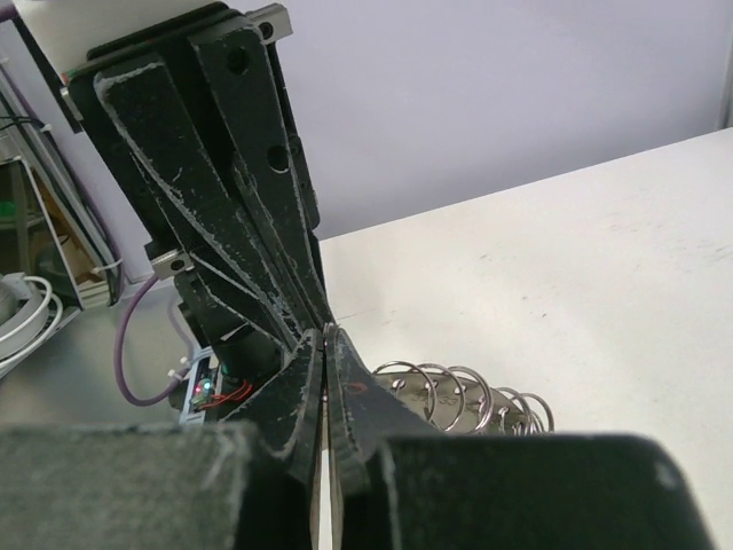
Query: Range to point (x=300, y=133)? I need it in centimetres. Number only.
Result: 74.5
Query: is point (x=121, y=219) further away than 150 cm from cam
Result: no
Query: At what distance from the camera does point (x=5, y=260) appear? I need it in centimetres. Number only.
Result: 76.0
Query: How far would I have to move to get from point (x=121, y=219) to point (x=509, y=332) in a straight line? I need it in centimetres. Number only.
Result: 59.7
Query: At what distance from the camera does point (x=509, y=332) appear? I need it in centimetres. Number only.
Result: 51.5
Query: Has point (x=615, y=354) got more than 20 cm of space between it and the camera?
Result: yes
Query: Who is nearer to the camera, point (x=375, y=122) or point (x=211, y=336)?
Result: point (x=211, y=336)
